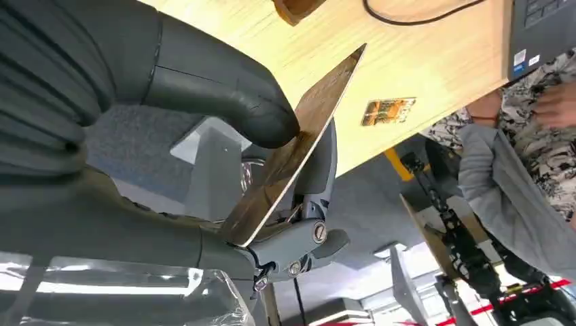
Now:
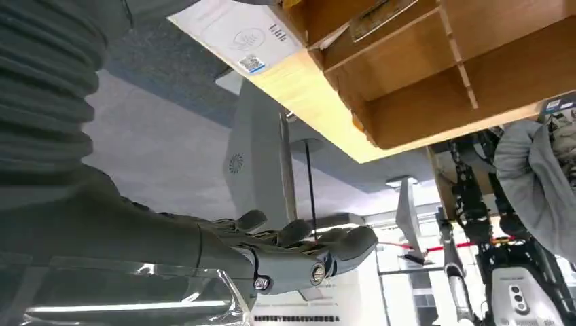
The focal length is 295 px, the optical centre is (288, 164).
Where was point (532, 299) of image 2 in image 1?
out of view
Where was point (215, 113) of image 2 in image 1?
[175, 190]
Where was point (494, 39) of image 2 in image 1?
out of view
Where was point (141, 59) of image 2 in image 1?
[86, 133]
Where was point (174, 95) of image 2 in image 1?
[126, 173]
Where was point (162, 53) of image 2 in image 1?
[108, 124]
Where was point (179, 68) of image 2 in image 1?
[129, 140]
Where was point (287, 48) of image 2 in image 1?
out of view
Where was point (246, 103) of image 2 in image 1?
[203, 165]
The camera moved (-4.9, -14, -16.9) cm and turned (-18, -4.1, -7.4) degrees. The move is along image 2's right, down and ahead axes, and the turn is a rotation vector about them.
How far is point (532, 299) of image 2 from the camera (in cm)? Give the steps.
Same point in image 1: out of view, so can't triangulate
Depth ≈ 141.1 cm
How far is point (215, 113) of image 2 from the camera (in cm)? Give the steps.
Same point in image 1: (175, 190)
Lens distortion: small
Corrected for the turn = (175, 190) rotated by (18, 4.1, 7.4) degrees = (199, 83)
Disparity in y = 83 − 113 = -30 px
Pixels from centre = 83 − 164 = -81 px
Depth = (focal length × move down − pixels from centre × move ahead) / disparity = (295 × (-14) − (-81) × (-16.9)) / (-30) = (-4130 − 1368.9) / (-30) = -5498.9 / (-30) = 183.3 cm
